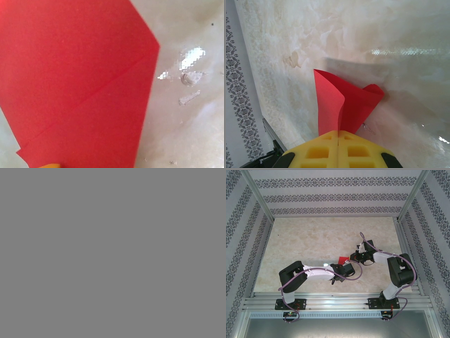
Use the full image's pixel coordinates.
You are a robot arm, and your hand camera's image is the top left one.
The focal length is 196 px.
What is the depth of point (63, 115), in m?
0.11
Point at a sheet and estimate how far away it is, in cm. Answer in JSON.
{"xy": [77, 81], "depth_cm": 10.5}
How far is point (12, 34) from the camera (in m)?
0.12
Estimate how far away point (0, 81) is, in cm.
12.3
